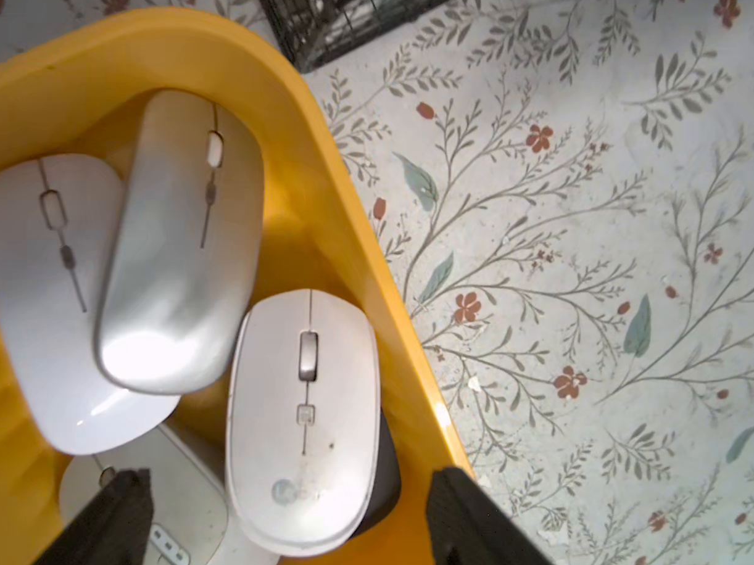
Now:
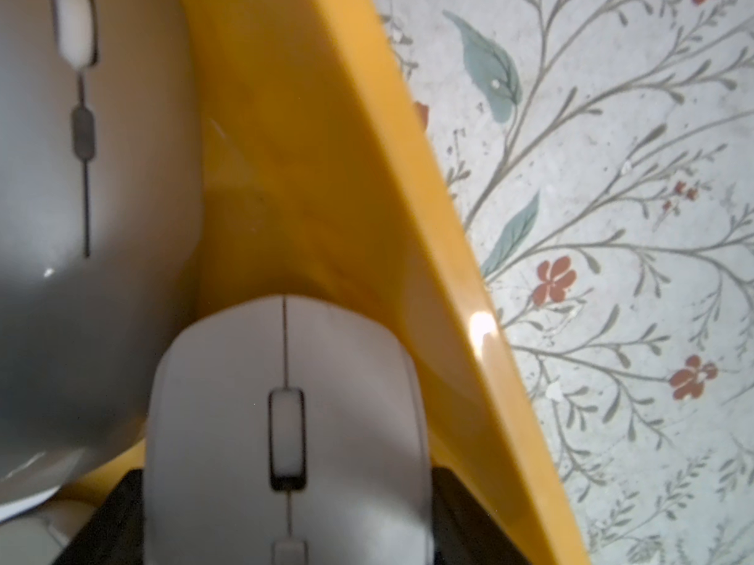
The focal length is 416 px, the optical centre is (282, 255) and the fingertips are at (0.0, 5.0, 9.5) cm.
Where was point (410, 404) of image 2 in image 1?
[370, 350]
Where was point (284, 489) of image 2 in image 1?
[305, 380]
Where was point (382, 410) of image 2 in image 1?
[352, 345]
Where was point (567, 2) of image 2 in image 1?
[461, 149]
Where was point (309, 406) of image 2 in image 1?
[320, 342]
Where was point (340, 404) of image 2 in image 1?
[335, 343]
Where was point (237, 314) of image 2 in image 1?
[281, 298]
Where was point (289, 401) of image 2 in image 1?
[310, 338]
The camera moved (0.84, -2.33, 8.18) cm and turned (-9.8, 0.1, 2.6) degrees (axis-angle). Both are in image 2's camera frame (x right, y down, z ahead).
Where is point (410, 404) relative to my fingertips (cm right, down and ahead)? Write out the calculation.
Same point in image 1: (370, 350)
Lens distortion: small
Without the rotation = (370, 350) rotated by (9.8, -0.1, -2.6) degrees = (370, 273)
Parallax in y = 273 - 404 = -131 px
Pixels from centre = 273 - 255 = 18 px
Depth = (focal length * move down - pixels from centre * move ahead) / parallax = (416 * (-2.33) - 18 * 8.18) / (-131) = (-969.28 - 147.24) / (-131) = -1116.52 / (-131) = 8.5 cm
Right of the camera ≈ 2.6 cm
Down from the camera ≈ 2.9 cm
From the fingertips = (right, down, depth) - fingertips = (2.6, 2.9, 8.5) - (0.0, 5.0, 9.5) = (2.6, -2.1, -1.0) cm
Is that point where the fingertips would close? no
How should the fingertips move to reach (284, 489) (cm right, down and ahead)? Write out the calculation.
Same point in image 1: (305, 380)
Lens distortion: small
Without the rotation = (305, 380) rotated by (9.8, -0.1, -2.6) degrees = (307, 304)
Parallax in y = 304 - 489 = -185 px
Pixels from centre = 304 - 255 = 49 px
Depth = (focal length * move down - pixels from centre * move ahead) / parallax = (416 * (-2.33) - 49 * 8.18) / (-185) = (-969.28 - 400.82) / (-185) = -1370.1 / (-185) = 7.4 cm
Right of the camera ≈ 0.0 cm
Down from the camera ≈ 3.9 cm
From the fingertips = (right, down, depth) - fingertips = (0.0, 3.9, 7.4) - (0.0, 5.0, 9.5) = (0.0, -1.1, -2.1) cm
Is that point where the fingertips would close? no
